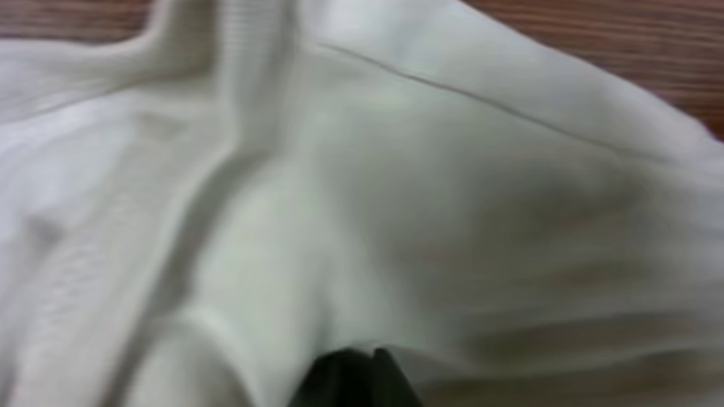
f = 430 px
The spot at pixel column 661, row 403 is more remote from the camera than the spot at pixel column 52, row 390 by 4.0 cm.
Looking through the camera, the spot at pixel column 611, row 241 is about 11.6 cm away.
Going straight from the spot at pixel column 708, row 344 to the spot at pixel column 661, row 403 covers 2.3 cm.
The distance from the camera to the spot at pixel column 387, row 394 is 7.0 cm.
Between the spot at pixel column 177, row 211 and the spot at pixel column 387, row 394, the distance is 5.5 cm.
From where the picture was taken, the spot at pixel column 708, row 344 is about 12.7 cm away.
